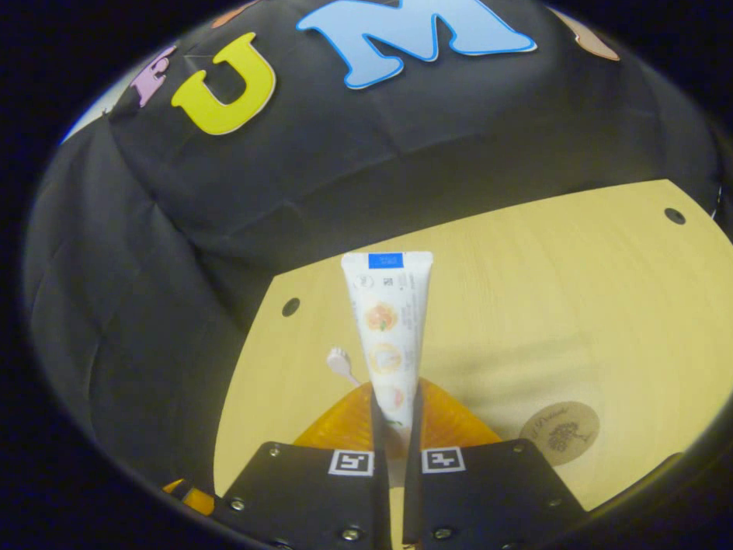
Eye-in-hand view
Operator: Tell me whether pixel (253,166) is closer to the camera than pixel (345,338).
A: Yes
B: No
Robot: B
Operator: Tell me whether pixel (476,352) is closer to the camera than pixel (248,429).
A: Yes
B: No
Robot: A
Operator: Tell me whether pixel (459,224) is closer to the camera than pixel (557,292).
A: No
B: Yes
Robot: A
